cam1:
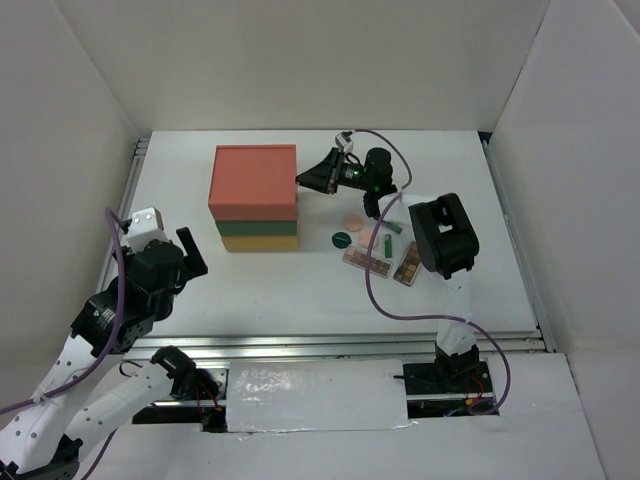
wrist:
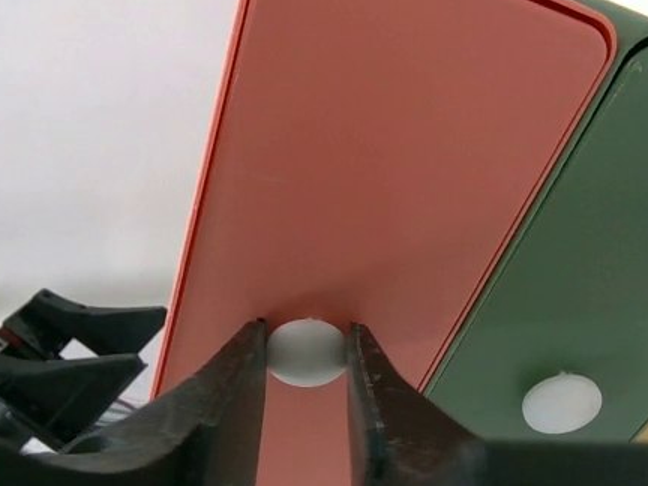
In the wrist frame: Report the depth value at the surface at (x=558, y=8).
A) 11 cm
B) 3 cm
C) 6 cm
A
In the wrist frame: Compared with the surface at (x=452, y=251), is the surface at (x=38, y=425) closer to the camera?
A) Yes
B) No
B
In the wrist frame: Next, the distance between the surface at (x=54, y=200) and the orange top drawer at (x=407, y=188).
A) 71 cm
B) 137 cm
A
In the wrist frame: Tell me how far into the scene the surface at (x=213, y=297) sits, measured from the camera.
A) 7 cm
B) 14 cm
B
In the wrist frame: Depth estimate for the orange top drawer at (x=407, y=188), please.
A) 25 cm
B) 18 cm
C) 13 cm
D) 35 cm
C
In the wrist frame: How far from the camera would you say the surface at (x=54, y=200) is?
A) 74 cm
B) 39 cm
A
